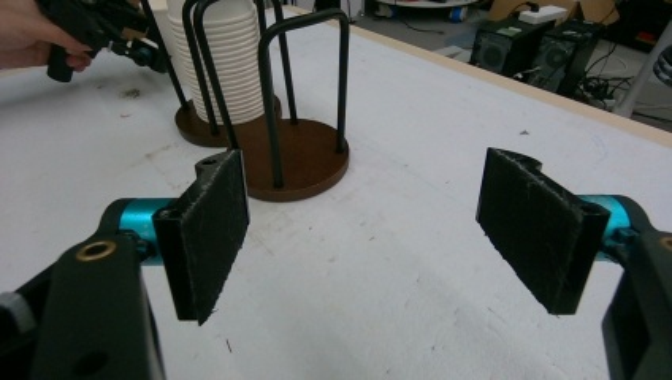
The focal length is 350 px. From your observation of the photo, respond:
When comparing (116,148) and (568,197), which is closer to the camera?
(568,197)

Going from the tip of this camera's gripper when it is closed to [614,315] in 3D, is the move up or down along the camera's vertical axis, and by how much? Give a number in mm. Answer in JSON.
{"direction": "down", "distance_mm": 20}

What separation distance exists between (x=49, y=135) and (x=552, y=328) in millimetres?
459

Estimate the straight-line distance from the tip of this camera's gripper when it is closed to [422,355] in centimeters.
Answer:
11.3

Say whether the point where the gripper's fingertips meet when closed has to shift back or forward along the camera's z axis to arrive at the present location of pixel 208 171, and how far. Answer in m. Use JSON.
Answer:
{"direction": "back", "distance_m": 0.020}

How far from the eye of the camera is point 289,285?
8.40 inches

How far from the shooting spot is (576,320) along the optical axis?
19.4 cm

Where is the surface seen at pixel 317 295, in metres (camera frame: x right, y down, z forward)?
(-0.011, 0.064, 0.209)

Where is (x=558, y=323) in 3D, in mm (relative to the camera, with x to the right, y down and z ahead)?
(126, 76, 193)

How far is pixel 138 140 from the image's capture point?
0.34 metres

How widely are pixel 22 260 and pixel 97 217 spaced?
49 mm

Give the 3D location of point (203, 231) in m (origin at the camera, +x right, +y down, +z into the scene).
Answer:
(-0.031, 0.010, 0.082)

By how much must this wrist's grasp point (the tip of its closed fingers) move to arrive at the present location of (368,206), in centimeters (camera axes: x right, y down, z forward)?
(1.6, 0.7, 15.1)

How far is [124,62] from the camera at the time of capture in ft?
1.59

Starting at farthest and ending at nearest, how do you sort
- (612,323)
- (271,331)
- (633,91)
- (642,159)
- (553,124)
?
(633,91), (553,124), (642,159), (271,331), (612,323)

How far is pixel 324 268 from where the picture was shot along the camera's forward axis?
0.731 ft

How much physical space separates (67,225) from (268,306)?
0.568 feet

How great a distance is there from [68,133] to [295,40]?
1.089 ft

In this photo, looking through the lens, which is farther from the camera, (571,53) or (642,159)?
(571,53)

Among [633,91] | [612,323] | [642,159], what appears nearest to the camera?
[612,323]

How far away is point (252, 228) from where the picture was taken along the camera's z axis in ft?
0.82

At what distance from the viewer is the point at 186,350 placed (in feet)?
0.61

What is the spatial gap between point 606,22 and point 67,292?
283.3 centimetres

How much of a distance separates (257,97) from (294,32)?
28.6cm

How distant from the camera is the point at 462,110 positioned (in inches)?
14.54

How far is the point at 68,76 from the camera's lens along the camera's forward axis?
15.74 inches

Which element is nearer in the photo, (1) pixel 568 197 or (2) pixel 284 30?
(1) pixel 568 197
